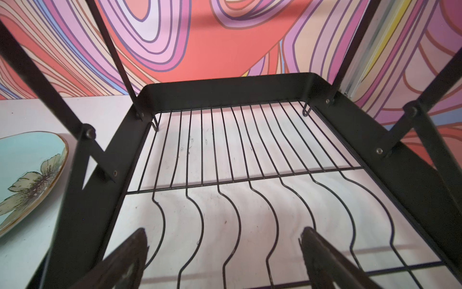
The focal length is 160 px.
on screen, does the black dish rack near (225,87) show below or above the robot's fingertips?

Above

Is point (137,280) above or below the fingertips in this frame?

Below

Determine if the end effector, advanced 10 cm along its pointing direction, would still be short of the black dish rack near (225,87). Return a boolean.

True

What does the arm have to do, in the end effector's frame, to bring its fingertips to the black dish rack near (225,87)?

Left by 0.3 cm, up by 4.8 cm and forward by 21.3 cm

